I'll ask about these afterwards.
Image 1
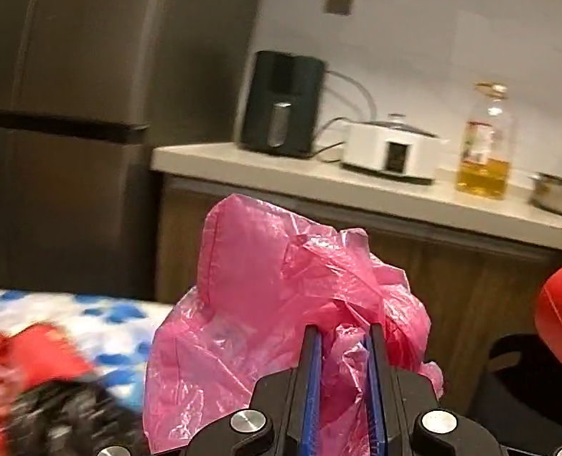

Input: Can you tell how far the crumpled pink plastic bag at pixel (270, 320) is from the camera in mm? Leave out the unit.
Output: 136
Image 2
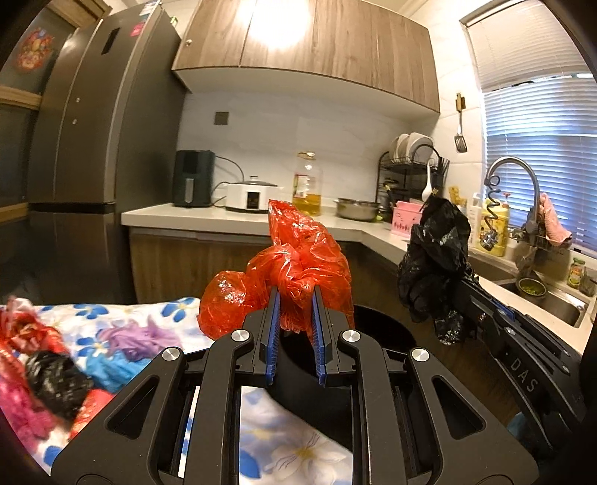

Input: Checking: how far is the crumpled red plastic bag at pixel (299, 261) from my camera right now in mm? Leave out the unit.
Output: 135
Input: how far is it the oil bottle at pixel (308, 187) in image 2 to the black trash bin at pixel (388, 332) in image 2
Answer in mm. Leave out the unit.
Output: 905
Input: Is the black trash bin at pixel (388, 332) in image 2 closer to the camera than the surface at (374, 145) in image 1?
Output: Yes.
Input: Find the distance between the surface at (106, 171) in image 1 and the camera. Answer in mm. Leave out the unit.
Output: 874
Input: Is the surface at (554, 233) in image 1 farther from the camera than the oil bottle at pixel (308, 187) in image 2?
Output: No.
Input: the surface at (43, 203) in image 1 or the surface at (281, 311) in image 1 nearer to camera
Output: surface at (281, 311) in image 1
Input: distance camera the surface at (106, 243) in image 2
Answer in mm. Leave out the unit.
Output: 637
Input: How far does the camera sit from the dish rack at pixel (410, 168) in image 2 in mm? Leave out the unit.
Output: 1123
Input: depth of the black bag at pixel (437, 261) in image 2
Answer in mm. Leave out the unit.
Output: 130
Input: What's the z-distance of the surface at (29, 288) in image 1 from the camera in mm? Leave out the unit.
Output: 990
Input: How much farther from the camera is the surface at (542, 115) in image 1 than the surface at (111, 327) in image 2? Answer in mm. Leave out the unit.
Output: 953
